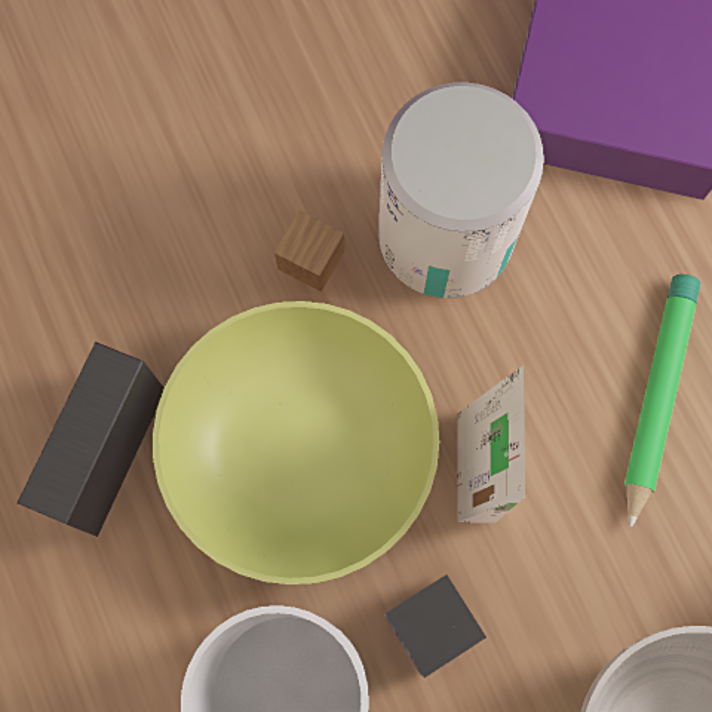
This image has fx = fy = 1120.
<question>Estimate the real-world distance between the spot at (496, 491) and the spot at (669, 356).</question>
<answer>13.6cm</answer>
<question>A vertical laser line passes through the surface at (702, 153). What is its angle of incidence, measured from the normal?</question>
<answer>0 deg</answer>
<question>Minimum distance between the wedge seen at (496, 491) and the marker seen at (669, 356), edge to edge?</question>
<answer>6.6cm</answer>
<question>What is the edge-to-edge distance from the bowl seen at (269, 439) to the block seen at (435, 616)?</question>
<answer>2.4cm</answer>
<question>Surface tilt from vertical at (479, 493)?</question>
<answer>10 deg</answer>
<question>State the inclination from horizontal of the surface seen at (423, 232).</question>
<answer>90 deg</answer>
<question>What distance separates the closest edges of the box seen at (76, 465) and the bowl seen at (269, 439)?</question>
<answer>0.8cm</answer>
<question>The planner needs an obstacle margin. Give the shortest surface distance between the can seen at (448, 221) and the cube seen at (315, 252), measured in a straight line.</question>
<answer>1.9cm</answer>
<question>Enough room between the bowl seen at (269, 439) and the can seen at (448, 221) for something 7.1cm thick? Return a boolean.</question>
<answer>false</answer>
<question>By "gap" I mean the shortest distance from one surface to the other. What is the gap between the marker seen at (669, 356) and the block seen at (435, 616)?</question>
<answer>9.4cm</answer>
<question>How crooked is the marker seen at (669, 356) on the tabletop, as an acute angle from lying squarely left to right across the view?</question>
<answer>74 deg</answer>
